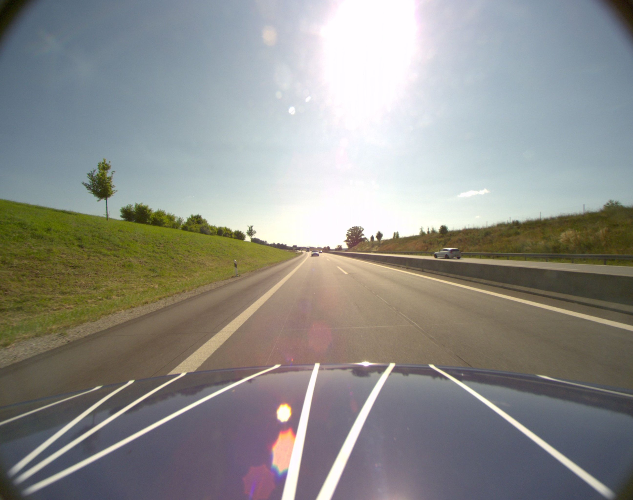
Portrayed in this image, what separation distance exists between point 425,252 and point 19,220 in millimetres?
47123

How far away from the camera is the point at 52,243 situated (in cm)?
1017

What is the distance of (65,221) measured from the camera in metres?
13.4

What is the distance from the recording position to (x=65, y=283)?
340 inches

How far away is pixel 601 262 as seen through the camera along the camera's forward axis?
61.8 feet

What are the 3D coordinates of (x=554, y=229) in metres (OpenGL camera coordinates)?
(28.76, 2.79, -26.93)

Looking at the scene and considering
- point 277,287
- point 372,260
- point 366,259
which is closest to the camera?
point 277,287

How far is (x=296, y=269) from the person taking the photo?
19.1 metres

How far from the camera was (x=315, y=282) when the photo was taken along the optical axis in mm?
11317

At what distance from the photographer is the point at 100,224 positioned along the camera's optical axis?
1617 cm

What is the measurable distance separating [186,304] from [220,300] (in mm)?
1035

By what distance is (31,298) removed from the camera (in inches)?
287

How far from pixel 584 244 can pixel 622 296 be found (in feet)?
82.7

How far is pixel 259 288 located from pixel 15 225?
11036mm

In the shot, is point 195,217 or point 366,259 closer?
point 366,259

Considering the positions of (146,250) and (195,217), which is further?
(195,217)

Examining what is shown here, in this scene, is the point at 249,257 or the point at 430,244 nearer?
the point at 249,257

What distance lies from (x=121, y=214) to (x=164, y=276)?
19.9 metres

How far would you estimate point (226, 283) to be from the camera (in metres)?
11.8

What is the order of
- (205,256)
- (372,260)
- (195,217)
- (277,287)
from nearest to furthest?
(277,287), (205,256), (372,260), (195,217)

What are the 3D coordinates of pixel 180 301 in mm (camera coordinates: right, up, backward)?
(-4896, -1736, -7939)

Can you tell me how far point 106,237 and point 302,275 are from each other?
1208 centimetres

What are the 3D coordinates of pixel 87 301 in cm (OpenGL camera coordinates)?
(-852, -182, -822)
